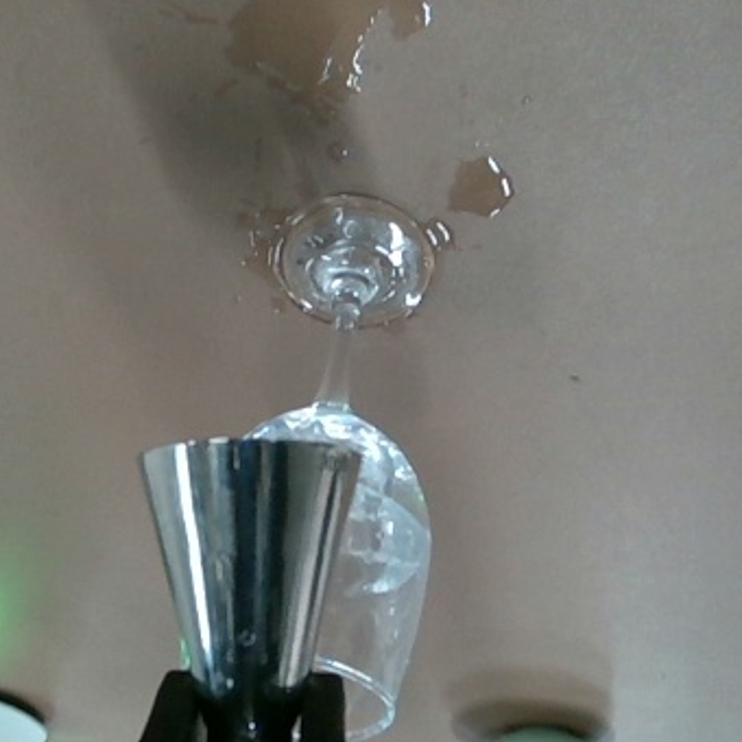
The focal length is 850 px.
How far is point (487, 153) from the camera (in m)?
0.31
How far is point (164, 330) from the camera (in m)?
0.41
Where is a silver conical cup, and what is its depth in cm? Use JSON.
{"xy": [249, 511], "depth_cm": 13.9}
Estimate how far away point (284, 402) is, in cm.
44.1
